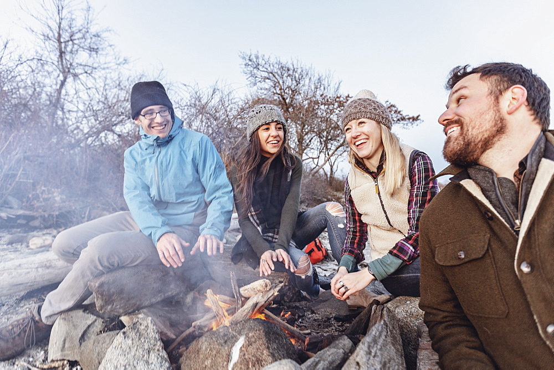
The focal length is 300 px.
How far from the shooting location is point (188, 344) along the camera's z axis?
208cm

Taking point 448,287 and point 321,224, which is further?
point 321,224

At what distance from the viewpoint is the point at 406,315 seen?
2.13 meters

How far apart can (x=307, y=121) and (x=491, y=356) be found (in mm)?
13432

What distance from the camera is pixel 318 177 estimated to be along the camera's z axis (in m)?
14.2

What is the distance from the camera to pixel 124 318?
7.07 feet

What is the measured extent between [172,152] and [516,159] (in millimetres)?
2434

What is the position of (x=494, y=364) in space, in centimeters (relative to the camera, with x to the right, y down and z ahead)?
(96, 79, 132)

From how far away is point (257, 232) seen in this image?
120 inches

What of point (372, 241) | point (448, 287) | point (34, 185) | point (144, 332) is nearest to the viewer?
point (448, 287)

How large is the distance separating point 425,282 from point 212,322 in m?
1.50

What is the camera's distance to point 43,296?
2943 millimetres

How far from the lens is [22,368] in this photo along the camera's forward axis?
2033 mm

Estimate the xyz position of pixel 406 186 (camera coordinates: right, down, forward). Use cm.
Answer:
(101, 2, 232)

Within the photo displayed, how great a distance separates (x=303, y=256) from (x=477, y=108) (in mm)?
1989

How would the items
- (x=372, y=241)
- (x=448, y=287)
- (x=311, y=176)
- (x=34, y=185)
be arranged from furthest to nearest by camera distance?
1. (x=311, y=176)
2. (x=34, y=185)
3. (x=372, y=241)
4. (x=448, y=287)

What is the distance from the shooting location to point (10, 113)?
6047mm

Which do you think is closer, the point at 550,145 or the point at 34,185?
the point at 550,145

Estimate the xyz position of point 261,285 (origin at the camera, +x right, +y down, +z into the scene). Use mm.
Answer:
(-127, 810, 2396)

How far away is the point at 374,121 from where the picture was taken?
93.4 inches

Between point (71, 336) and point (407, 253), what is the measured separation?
2428 mm

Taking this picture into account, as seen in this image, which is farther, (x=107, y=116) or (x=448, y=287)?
(x=107, y=116)

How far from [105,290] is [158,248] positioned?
0.44 meters
